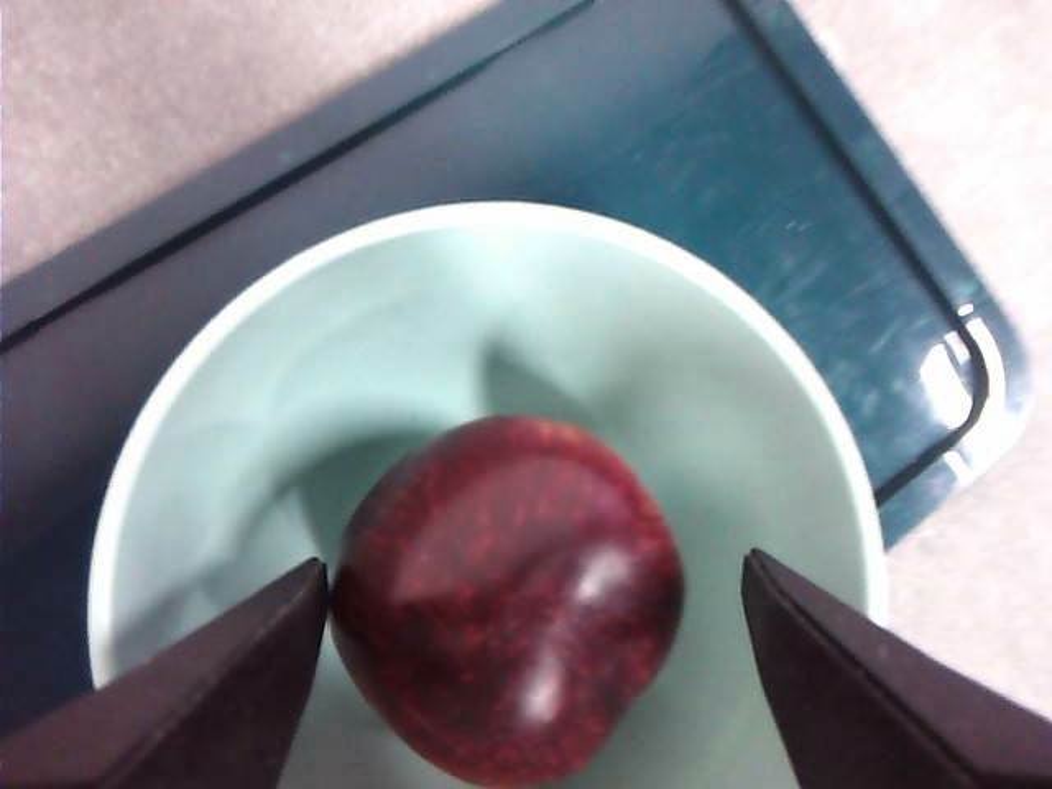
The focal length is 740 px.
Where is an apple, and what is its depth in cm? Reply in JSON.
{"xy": [510, 587], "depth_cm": 11.1}
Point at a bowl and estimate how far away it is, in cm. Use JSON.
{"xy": [433, 319], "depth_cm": 14.8}
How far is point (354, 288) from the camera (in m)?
0.127
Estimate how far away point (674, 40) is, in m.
0.192
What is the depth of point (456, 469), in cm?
12.1
